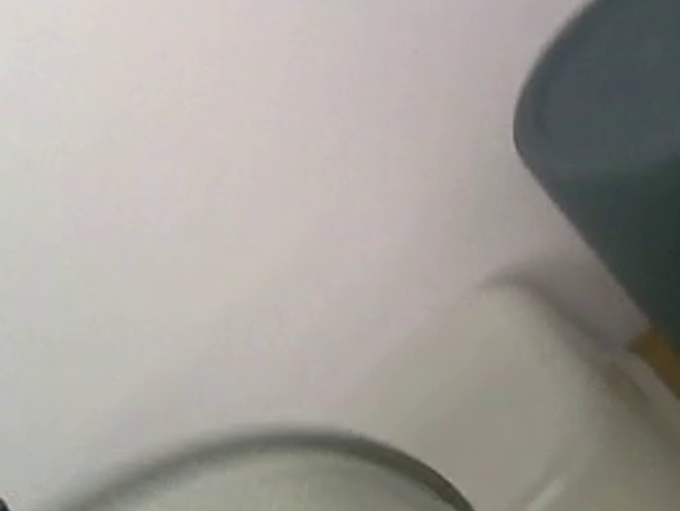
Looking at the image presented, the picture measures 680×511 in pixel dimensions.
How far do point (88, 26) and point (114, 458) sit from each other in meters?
0.341

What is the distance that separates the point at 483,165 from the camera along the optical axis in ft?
2.433

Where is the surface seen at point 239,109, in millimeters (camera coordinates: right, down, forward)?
(-67, -100, 696)

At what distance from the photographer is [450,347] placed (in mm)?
718

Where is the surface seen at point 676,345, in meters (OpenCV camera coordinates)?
(0.204, 0.055, 0.592)

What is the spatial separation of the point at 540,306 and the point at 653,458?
0.453 ft

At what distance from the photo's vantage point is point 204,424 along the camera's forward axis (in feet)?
2.667

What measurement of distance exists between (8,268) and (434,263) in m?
0.303

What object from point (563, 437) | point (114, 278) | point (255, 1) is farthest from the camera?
point (114, 278)

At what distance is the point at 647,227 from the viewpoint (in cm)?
49.3

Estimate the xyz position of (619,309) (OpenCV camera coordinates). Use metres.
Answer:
(0.234, 0.045, 0.821)

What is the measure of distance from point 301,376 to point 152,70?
0.268m

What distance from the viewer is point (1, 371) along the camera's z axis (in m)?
0.765

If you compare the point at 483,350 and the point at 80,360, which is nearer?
the point at 483,350

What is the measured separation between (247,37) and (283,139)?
0.077 metres

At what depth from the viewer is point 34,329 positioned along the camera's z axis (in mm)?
752

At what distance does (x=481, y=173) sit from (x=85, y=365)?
12.74 inches

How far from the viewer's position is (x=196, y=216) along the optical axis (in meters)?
0.729

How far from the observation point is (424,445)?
2.214ft

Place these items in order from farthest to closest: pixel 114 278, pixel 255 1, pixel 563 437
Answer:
1. pixel 114 278
2. pixel 255 1
3. pixel 563 437

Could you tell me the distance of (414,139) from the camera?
0.724m

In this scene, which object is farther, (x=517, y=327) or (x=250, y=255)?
(x=250, y=255)

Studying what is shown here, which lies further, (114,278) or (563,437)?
(114,278)
